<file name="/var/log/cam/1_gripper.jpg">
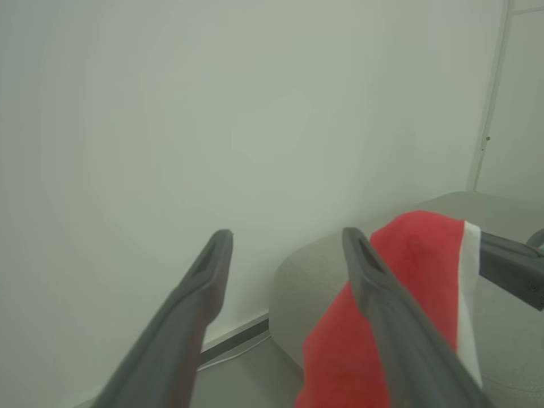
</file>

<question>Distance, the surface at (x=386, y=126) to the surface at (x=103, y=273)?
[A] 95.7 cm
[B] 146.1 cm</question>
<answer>A</answer>
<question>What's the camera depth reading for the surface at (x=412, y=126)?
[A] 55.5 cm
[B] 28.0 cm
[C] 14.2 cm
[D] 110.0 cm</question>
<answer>D</answer>
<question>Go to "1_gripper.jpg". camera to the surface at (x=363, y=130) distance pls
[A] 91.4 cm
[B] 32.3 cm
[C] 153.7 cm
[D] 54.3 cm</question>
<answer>A</answer>
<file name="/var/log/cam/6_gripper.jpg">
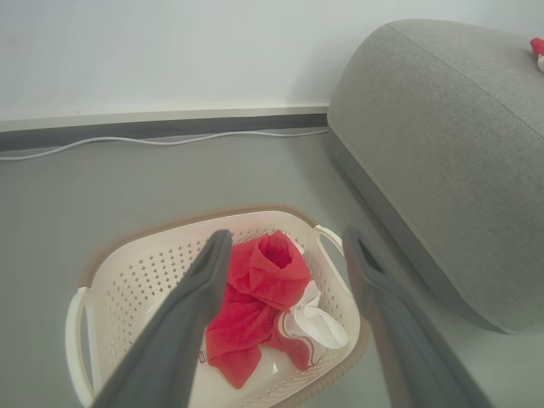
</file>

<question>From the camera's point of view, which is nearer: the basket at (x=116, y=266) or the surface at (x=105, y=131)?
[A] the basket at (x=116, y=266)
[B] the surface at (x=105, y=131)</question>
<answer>A</answer>
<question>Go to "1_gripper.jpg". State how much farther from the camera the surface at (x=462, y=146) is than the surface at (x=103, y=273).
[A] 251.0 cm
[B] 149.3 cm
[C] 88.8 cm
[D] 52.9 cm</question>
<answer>C</answer>
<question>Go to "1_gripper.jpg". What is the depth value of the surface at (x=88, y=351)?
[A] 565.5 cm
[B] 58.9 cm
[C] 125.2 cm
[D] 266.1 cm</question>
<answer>B</answer>
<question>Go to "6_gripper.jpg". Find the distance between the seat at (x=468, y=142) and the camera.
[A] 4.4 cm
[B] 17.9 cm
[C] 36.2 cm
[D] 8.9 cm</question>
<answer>C</answer>
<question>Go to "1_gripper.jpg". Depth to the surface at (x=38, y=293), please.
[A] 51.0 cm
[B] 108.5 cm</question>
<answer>A</answer>
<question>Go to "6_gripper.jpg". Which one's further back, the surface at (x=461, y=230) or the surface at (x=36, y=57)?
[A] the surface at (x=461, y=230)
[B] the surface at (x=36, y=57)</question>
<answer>B</answer>
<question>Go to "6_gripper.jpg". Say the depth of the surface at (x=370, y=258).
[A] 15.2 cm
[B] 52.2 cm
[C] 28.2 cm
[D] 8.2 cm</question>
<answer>D</answer>
